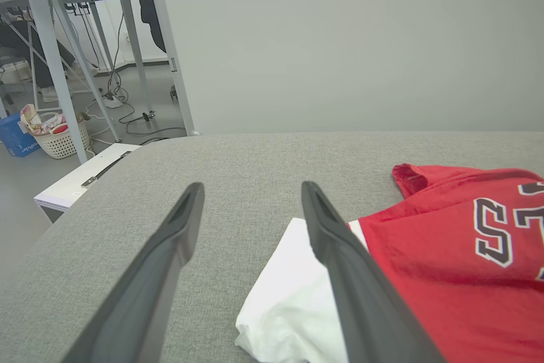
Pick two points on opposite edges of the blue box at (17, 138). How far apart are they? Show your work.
Actual size ≈ 21.0 cm
Opposite edges: (4, 118), (27, 154)
Size in the image = √((27 − 4)² + (154 − 118)²) = 43 px
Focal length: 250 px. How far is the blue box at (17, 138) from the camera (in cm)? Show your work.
Depth = focal length × actual size ÷ size in the image = 250 × 21.0 ÷ 43 = 122.1 cm
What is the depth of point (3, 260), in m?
0.75
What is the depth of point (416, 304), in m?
0.18
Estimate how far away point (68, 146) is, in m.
1.22
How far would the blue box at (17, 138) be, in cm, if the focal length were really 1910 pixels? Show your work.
Depth = focal length × actual size ÷ size in the image = 1910 × 21.0 ÷ 43 = 932.8 cm
